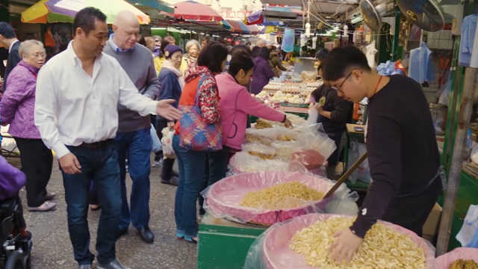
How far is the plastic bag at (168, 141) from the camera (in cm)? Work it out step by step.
Endpoints: (167, 126), (169, 158)
Real span ≈ 39.9 cm
Span in pixels = √((169 - 167)² + (158 - 126)²) = 32 px
Focal length ≈ 420 px
Distance from the camera = focal length × real span / span in pixels = 420 × 39.9 / 32 = 523.7 cm
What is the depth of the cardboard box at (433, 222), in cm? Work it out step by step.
Endpoints: (438, 203), (426, 239)
Real span ≈ 32.7 cm
Span in pixels = √((438 - 426)² + (239 - 203)²) = 38 px
Distance from the camera = focal length × real span / span in pixels = 420 × 32.7 / 38 = 361.4 cm
